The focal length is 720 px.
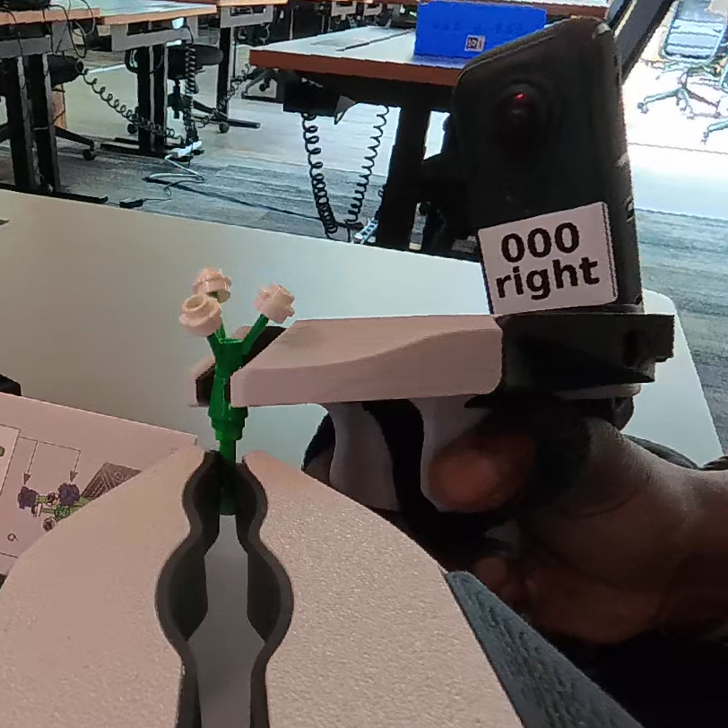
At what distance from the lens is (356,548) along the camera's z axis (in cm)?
9.7

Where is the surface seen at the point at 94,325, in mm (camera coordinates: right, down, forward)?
(-182, -22, 473)

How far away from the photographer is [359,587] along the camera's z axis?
0.293 ft

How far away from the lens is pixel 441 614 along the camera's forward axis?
87 mm

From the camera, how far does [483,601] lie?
9.0 centimetres

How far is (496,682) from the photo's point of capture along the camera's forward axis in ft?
0.252

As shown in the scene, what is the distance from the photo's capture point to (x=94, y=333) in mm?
460

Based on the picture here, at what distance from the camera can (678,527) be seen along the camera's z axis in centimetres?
21.5

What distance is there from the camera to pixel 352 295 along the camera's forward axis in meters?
0.580

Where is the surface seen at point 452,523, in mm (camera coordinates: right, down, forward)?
(21, 42, 183)

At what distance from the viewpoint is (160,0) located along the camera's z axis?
4.023 metres

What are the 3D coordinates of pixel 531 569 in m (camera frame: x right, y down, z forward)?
(0.047, 0.063, 0.216)
